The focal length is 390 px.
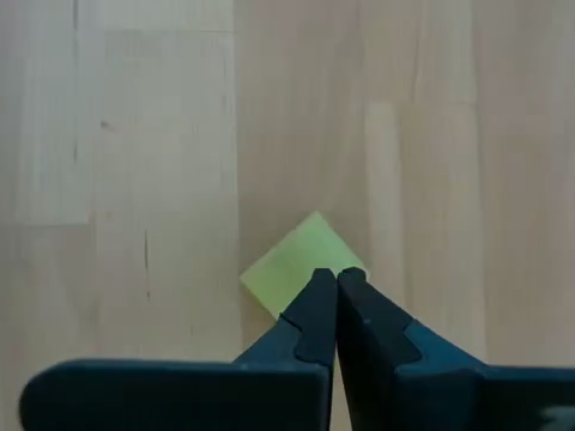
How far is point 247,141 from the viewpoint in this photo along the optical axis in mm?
139

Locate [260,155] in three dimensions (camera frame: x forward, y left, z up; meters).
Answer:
(0.139, 0.010, 0.022)

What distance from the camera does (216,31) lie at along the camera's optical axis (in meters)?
0.140

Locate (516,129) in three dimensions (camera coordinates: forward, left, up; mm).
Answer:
(151, -91, 34)

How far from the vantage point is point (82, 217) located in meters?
0.132

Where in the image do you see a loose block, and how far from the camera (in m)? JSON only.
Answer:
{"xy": [296, 266], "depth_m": 0.136}

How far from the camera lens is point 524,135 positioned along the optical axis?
0.495ft

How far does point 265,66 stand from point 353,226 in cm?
6.7

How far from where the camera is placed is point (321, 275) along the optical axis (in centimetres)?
9.8

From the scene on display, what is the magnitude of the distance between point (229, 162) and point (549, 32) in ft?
0.461

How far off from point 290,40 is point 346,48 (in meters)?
0.021

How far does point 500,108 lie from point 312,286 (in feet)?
0.378

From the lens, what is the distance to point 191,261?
13.5 cm

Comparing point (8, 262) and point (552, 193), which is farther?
point (552, 193)

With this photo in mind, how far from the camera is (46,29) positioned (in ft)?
0.439

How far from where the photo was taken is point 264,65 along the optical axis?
14.1 centimetres

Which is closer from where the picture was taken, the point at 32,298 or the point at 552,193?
the point at 32,298
